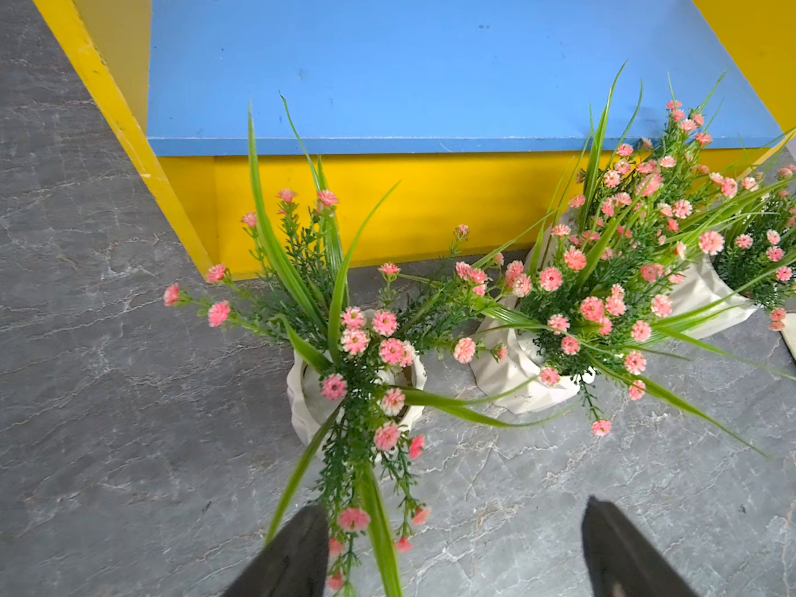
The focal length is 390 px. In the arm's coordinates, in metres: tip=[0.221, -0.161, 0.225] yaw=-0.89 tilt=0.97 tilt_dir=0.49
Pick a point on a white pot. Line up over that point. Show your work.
White pot: at (703, 288)
Spot straight below the gripper: (370, 523)
Gap right in the picture ≈ 0.283 m
Gap up in the picture ≈ 0.180 m
Picture right, in the arm's axes = (cos(yaw), sin(yaw)) = (cos(-0.89), sin(-0.89)) = (0.629, -0.777)
Picture up, in the arm's axes = (-sin(yaw), cos(yaw)) = (0.777, 0.629)
Move = gap right * picture right + gap up * picture up = 0.283 * (0.629, -0.777) + 0.180 * (0.777, 0.629) = (0.318, -0.107) m
New position = tip + move = (0.221, -0.161) + (0.318, -0.107) = (0.539, -0.268) m
Length of the move = sqrt(0.318^2 + (-0.107)^2) = 0.336 m
Lined up before moving (within 0.02 m)? 0.336 >= 0.02, so no
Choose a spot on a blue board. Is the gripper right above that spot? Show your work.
Blue board: at (458, 61)
Spot straight below the gripper: (370, 523)
Gap right in the picture ≈ 0.024 m
Gap up in the picture ≈ 0.276 m
Picture right, in the arm's axes = (cos(yaw), sin(yaw)) = (cos(-0.89), sin(-0.89)) = (0.629, -0.777)
Picture up, in the arm's axes = (-sin(yaw), cos(yaw)) = (0.777, 0.629)
Move = gap right * picture right + gap up * picture up = 0.024 * (0.629, -0.777) + 0.276 * (0.777, 0.629) = (0.230, 0.155) m
New position = tip + move = (0.221, -0.161) + (0.230, 0.155) = (0.451, -0.006) m
Length of the move = sqrt(0.230^2 + 0.155^2) = 0.277 m
Lined up (within 0.02 m)? 0.277 >= 0.02, so no
